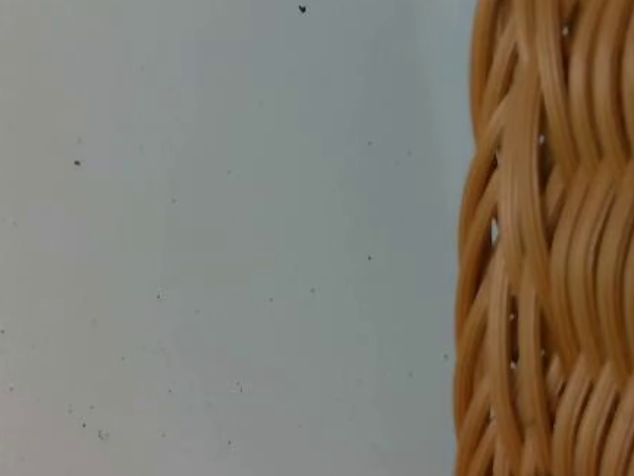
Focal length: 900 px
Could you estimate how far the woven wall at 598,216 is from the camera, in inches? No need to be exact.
4 inches

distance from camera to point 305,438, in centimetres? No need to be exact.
29 centimetres

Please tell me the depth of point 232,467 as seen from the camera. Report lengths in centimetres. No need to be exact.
28 centimetres

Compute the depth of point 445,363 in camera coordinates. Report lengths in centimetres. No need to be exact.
32 centimetres

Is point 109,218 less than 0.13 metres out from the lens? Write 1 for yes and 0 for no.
0

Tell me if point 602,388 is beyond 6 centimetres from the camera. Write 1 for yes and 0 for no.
1

